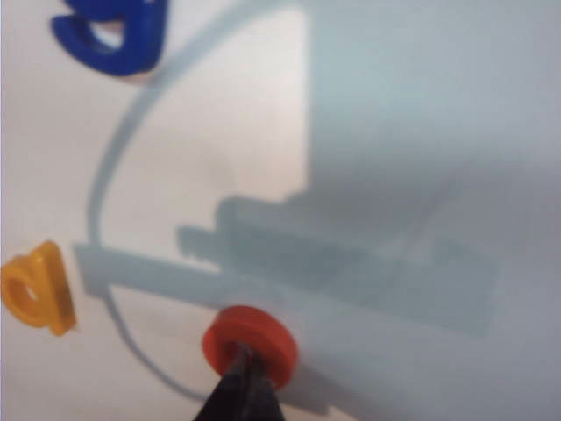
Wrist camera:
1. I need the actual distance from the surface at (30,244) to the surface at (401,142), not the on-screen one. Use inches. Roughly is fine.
4
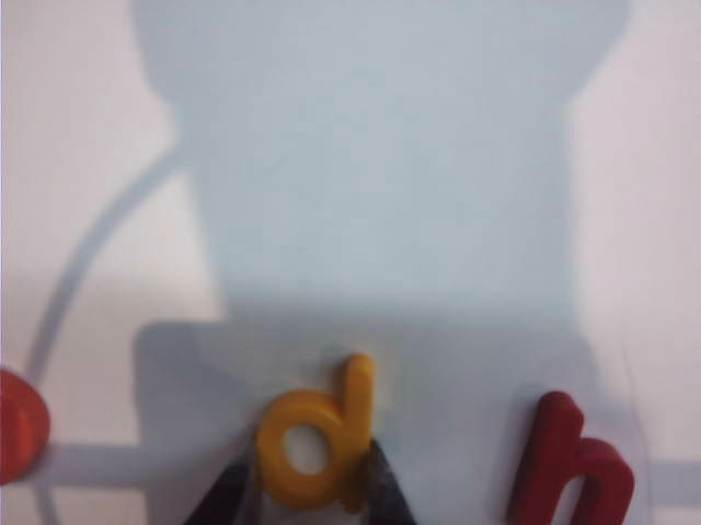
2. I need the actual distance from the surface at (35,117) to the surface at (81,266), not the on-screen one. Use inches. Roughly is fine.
1
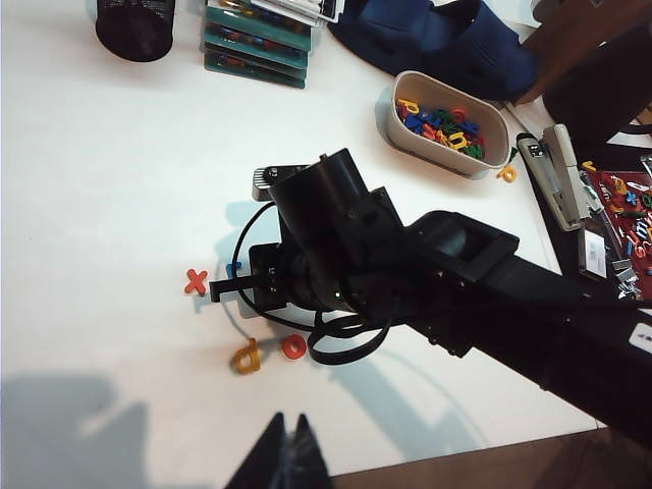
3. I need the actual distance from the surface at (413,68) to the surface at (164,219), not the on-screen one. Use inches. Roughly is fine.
16
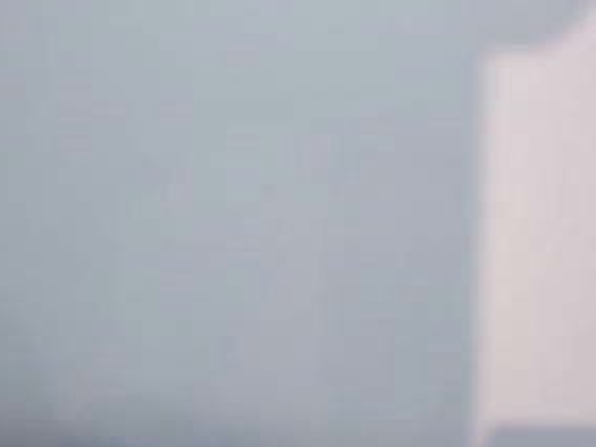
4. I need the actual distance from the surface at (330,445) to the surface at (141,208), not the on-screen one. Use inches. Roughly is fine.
1
